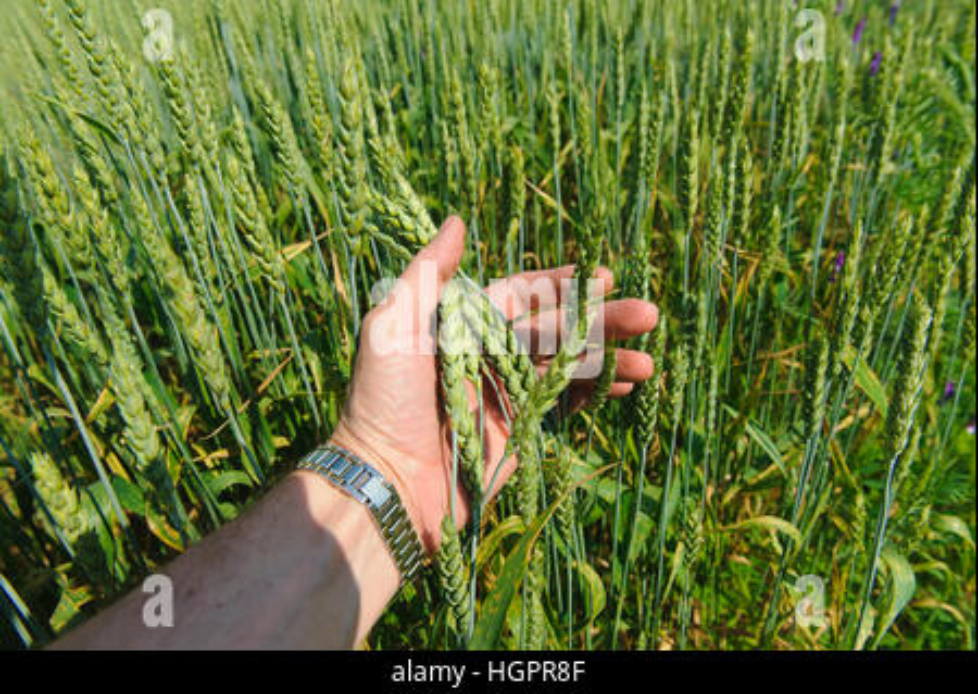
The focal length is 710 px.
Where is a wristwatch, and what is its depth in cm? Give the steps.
Pixel: (372, 501)
Edge pixels: (322, 447), (422, 566)
Apparent size = √((422 - 322)² + (566 - 447)²) = 155 px
True size ≈ 6.3 cm
Distance from the camera = focal length × true size / apparent size = 710 × 6.3 / 155 = 28.9 cm
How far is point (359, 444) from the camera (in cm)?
30.4
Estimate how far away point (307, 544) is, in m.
0.257
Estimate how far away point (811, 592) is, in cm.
34.4
